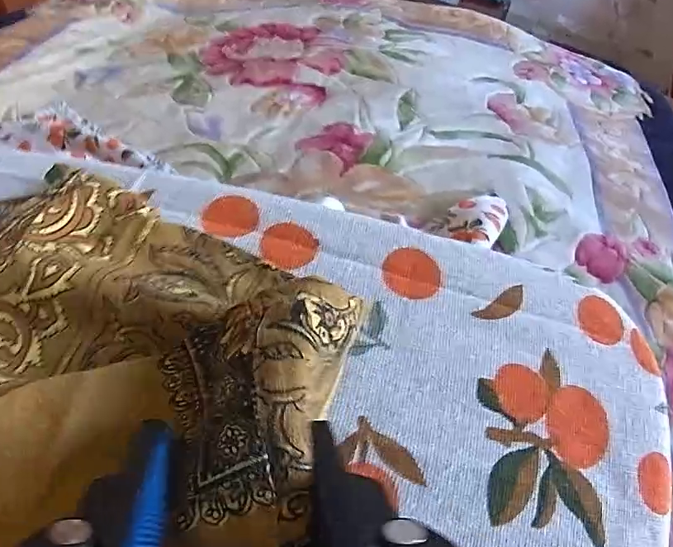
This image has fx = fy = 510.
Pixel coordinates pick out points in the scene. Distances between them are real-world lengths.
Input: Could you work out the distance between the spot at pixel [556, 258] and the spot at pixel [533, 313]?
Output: 451 mm
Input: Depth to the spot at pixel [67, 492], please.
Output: 91 mm
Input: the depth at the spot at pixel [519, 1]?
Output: 1475 mm
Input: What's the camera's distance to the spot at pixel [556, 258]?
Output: 556 mm
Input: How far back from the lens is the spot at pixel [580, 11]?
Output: 1434 mm
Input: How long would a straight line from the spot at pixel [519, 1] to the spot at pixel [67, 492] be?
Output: 1828 mm
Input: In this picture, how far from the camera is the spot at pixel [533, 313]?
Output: 152 mm
